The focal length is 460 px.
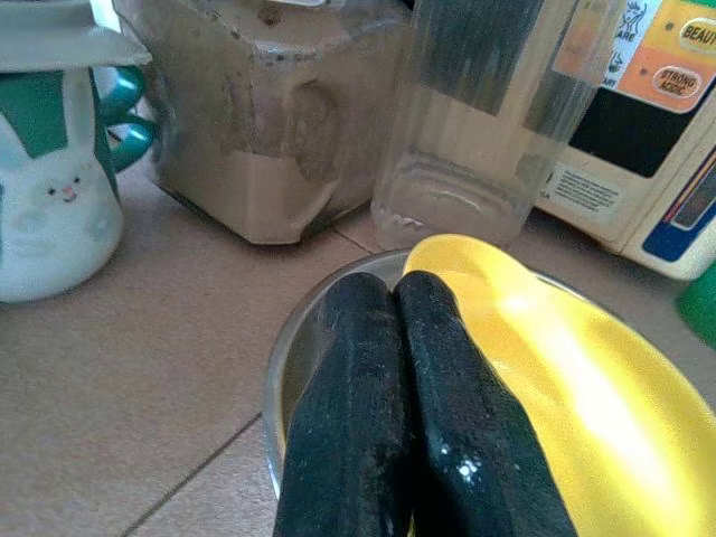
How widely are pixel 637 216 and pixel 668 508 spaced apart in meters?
0.147

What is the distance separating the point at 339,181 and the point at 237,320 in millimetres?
88

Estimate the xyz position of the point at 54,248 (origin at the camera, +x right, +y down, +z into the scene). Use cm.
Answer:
(-12.1, -0.7, 17.3)

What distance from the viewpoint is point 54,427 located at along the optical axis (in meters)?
0.160

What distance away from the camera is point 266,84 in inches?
6.86

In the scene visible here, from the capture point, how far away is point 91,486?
0.484 feet

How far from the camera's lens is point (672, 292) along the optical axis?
0.262m

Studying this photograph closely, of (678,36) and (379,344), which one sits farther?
(678,36)

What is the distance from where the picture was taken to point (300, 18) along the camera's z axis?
169mm

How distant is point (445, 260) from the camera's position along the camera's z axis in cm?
18.8

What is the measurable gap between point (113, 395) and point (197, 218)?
0.114m

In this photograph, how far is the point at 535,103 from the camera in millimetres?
216

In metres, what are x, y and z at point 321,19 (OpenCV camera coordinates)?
(-0.016, -0.095, 0.170)

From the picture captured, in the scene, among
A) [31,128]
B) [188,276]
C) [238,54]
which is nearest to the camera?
[31,128]

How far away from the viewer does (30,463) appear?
0.150m

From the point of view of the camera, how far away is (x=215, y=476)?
15.5cm

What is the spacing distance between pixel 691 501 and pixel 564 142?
0.168 m

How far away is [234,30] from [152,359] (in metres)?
0.136

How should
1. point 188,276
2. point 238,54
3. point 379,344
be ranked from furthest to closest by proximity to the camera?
1. point 188,276
2. point 238,54
3. point 379,344

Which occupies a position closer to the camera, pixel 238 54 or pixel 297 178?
pixel 238 54

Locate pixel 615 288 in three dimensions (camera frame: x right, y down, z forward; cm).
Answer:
(14.8, 1.2, 25.9)

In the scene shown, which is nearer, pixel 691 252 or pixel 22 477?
pixel 22 477

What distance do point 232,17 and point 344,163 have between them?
8.5 cm
